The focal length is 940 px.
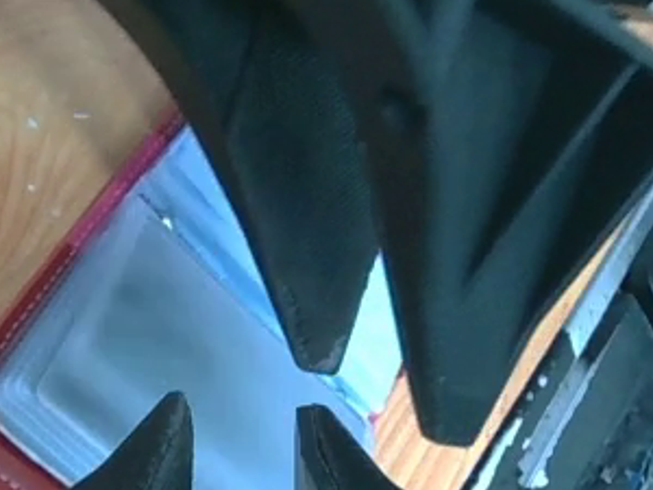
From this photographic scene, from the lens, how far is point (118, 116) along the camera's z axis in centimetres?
24.2

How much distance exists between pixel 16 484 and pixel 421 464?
0.137m

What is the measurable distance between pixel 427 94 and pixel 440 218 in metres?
0.027

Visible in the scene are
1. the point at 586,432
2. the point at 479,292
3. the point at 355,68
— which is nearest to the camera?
the point at 355,68

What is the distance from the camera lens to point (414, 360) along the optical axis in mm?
172

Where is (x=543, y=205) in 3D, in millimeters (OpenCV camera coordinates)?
(39, -7, 177)

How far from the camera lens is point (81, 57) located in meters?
0.239

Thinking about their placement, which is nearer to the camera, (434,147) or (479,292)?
(434,147)

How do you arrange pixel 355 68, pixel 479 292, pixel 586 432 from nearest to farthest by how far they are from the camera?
pixel 355 68, pixel 479 292, pixel 586 432

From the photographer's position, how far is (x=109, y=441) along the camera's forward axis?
196mm

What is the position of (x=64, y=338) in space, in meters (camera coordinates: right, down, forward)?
(-0.057, 0.020, 0.197)

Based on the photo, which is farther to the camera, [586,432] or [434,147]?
[586,432]

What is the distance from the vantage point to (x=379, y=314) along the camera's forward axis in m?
0.274

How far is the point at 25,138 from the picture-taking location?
0.728 feet

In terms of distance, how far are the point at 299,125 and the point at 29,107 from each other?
7.3 cm

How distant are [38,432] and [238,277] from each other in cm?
7.0

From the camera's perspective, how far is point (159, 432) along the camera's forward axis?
0.402ft

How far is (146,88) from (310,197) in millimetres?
74

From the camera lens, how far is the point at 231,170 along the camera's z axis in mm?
187

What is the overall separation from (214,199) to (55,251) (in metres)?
0.044

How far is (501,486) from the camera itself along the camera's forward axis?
1.032 feet

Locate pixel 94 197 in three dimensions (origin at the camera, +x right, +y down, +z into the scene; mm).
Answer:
(-58, -12, 232)
